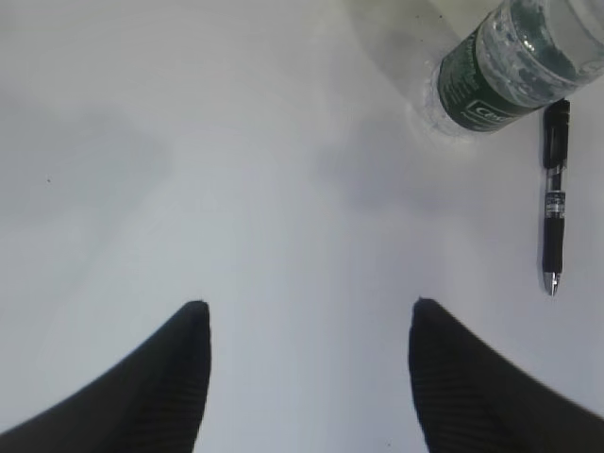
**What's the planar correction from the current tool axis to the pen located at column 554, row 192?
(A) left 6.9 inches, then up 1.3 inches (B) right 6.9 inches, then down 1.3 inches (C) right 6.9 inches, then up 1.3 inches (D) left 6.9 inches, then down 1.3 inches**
(B) right 6.9 inches, then down 1.3 inches

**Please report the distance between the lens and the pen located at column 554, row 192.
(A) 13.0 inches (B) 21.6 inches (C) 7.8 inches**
(A) 13.0 inches

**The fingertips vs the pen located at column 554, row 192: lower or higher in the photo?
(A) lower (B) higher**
(A) lower

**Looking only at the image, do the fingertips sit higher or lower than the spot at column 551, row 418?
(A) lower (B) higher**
(B) higher

